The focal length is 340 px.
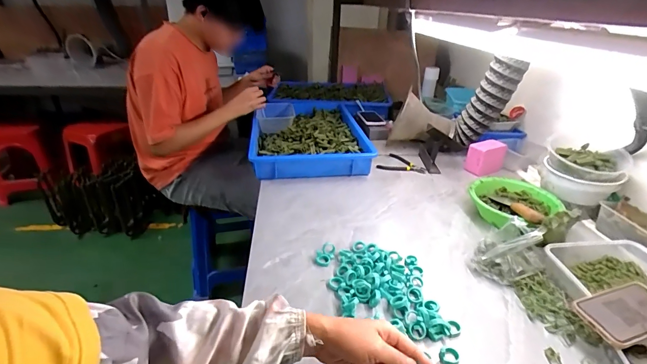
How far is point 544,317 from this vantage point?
0.57m

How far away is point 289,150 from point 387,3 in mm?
719

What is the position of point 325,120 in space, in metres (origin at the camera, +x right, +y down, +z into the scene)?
(0.007, -0.244, 1.327)

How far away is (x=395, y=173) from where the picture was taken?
105.0 cm

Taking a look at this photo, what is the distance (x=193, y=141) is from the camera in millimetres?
1219

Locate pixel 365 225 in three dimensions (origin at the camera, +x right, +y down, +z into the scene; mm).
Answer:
(101, 105, 811)

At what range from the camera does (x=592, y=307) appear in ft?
1.75

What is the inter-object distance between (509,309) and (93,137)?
2.38 m

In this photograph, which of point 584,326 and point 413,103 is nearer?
point 584,326

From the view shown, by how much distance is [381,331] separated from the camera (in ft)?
1.37

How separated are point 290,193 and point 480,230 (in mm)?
498

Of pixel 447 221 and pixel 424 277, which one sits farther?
pixel 447 221

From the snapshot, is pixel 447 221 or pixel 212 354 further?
pixel 447 221

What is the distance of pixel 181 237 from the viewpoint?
6.298 feet

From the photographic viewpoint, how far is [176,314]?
0.37 m

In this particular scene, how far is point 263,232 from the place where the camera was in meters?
0.75

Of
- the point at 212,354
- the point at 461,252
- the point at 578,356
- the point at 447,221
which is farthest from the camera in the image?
the point at 447,221

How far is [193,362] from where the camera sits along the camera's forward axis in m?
0.34

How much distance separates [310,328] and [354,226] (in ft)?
1.39

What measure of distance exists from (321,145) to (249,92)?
0.35 m

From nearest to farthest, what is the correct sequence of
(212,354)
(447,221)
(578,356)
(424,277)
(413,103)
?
(212,354) → (578,356) → (424,277) → (447,221) → (413,103)

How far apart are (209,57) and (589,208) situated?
1326 mm

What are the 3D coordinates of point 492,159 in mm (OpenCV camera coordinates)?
(515, -69, 1026)
